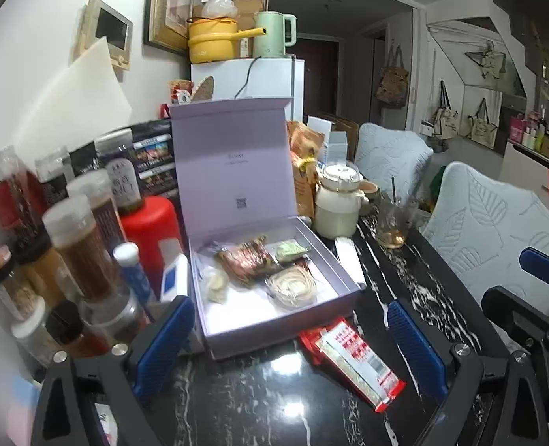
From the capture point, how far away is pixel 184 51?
85.2 centimetres

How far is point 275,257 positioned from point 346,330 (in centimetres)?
21.2

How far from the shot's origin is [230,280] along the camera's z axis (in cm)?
40.7

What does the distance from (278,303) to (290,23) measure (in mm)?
1158

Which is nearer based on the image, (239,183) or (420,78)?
(239,183)

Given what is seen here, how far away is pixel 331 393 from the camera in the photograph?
0.24 m

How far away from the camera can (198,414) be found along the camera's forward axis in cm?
21.1

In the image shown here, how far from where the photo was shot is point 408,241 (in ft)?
1.67

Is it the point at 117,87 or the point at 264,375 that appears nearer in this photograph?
the point at 264,375

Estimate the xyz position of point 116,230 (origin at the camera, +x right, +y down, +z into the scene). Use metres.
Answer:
(-0.196, 0.008, 0.254)

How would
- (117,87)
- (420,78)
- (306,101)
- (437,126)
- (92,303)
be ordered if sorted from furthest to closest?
(306,101)
(437,126)
(420,78)
(117,87)
(92,303)

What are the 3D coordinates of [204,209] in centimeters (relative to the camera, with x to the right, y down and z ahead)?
(-12.7, -2.5, 43.0)

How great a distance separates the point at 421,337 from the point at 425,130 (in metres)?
2.17

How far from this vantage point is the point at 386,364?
0.26 metres

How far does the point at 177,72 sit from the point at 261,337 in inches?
44.70

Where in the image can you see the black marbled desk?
(250, 415)

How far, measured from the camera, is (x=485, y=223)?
15.26 inches

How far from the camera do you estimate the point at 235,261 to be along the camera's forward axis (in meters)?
0.39
